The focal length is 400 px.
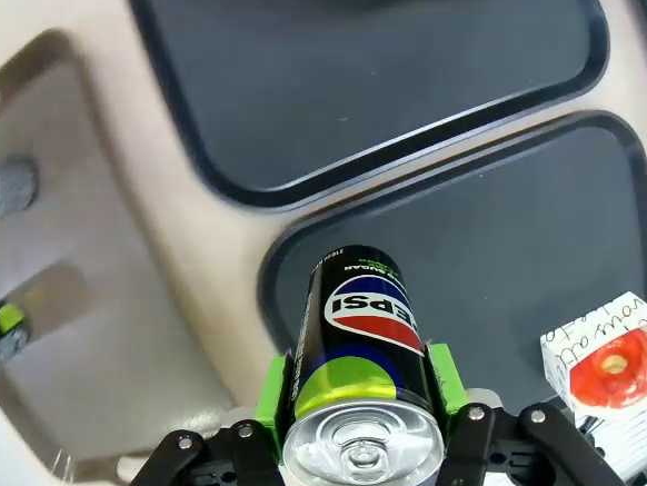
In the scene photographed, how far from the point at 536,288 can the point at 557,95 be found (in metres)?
0.157

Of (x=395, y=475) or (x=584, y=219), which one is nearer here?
(x=395, y=475)

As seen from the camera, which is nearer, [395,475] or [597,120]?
[395,475]

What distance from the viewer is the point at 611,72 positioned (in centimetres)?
25.0

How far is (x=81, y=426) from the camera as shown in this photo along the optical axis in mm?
338

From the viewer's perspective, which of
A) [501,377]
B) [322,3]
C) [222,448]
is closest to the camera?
[222,448]

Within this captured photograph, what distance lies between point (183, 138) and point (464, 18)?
0.215 metres

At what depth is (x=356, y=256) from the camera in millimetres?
180

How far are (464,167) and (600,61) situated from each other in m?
0.155

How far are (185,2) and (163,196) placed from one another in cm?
14.4

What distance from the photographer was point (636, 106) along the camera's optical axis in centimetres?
25.6

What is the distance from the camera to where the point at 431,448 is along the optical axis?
9.8 cm

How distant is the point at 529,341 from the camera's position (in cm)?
31.3

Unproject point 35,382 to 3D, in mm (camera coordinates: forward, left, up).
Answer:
(325, 303, -139)

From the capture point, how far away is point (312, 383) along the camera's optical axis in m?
0.107

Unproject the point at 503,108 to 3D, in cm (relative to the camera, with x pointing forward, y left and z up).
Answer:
(26.1, -12.9, 9.9)

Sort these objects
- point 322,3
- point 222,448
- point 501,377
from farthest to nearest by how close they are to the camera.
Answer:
point 501,377, point 322,3, point 222,448

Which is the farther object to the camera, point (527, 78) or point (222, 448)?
point (527, 78)

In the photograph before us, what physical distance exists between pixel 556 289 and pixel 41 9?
1.640 feet

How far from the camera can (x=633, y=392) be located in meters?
0.232

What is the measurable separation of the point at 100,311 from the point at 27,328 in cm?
9.4

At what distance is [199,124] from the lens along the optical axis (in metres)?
0.266

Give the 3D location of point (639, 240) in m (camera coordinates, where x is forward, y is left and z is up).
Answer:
(0.285, -0.286, 0.007)
